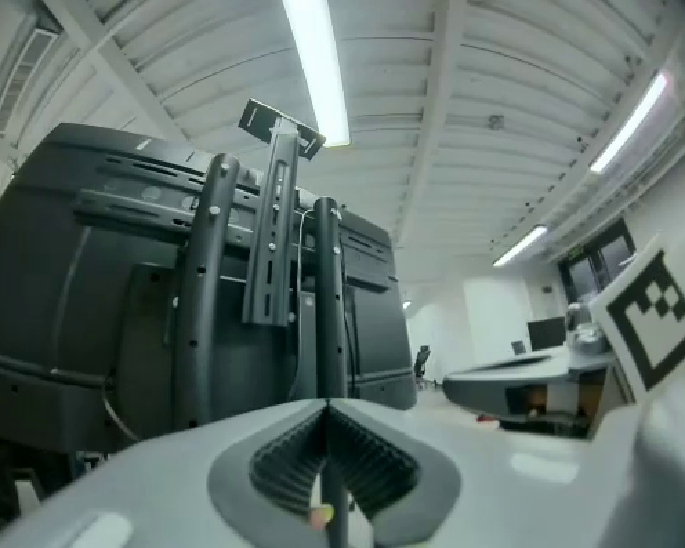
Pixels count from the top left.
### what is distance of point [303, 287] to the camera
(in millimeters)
About 418 mm

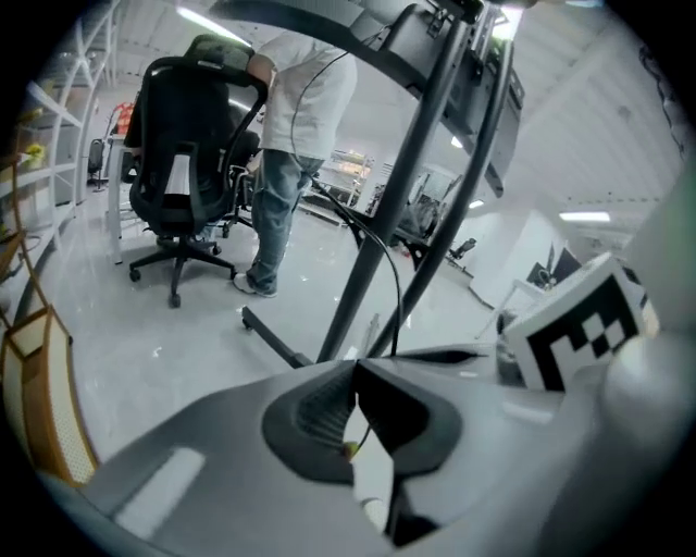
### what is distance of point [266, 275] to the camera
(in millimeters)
About 804 mm

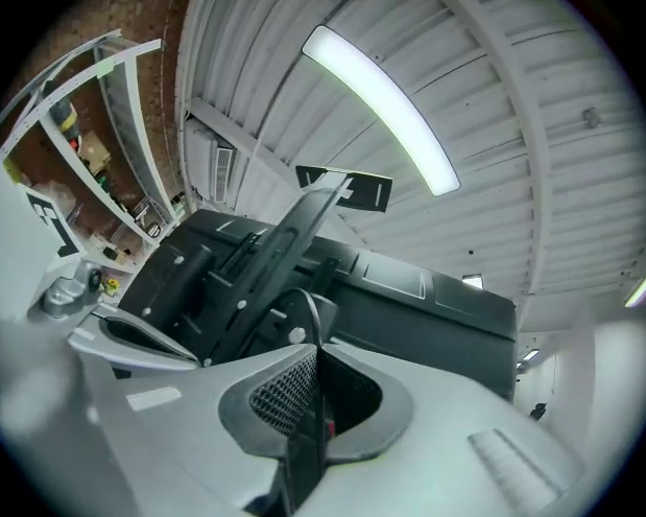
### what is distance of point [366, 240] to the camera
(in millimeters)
About 2054 mm

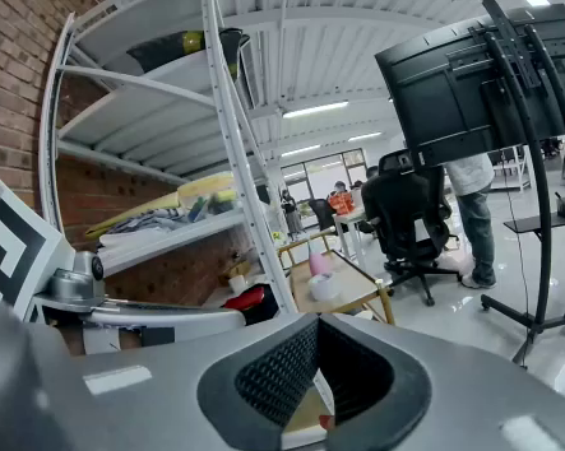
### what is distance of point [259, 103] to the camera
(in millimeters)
About 2918 mm

